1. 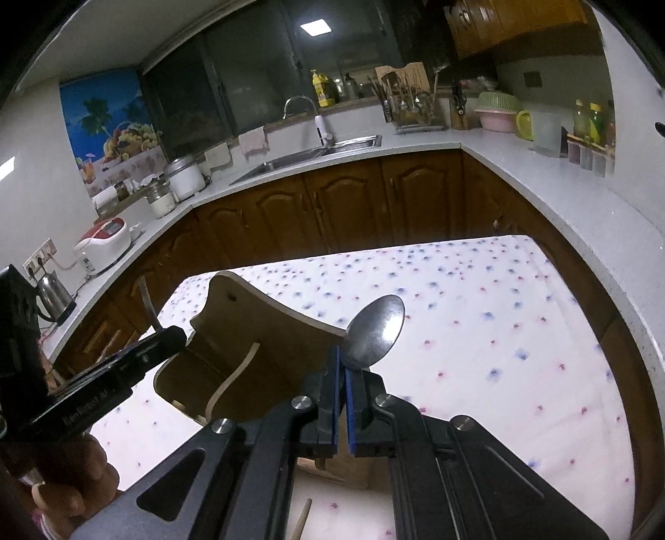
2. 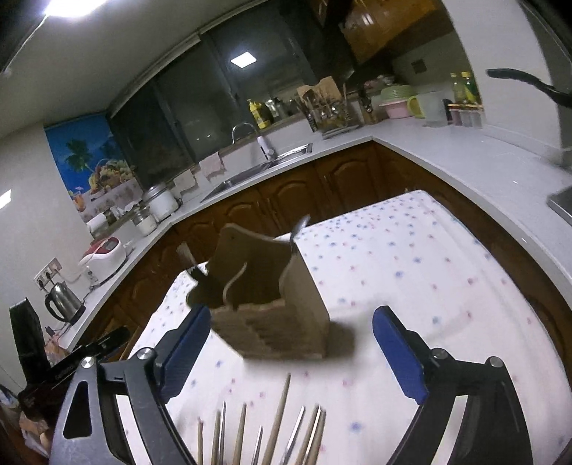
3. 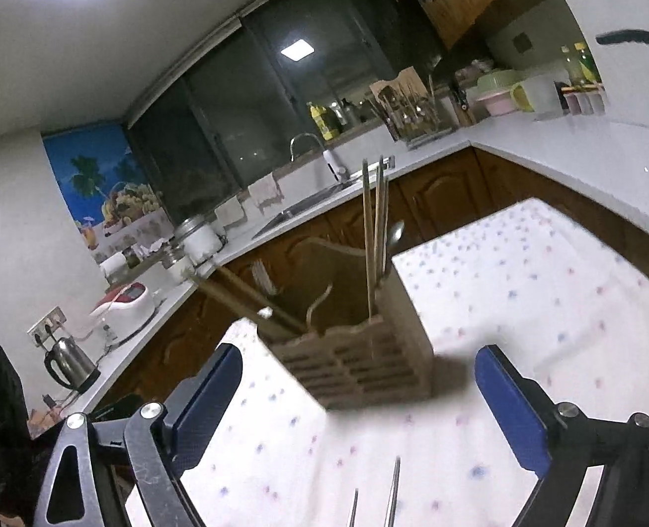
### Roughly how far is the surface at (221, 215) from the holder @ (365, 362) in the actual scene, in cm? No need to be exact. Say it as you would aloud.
two hundred one centimetres

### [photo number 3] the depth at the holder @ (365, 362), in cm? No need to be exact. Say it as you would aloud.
twenty-eight centimetres

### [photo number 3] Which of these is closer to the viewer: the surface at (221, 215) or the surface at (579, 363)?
the surface at (579, 363)

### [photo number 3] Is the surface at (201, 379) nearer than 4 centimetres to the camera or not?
nope

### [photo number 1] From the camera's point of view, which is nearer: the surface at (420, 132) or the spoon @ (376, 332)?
the spoon @ (376, 332)

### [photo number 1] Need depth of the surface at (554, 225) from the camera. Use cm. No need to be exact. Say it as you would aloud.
thirty-three centimetres

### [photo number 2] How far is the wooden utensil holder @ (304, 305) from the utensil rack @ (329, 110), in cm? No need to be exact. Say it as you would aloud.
one hundred forty-three centimetres

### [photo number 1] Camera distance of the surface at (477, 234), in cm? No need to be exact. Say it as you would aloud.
ninety-one centimetres

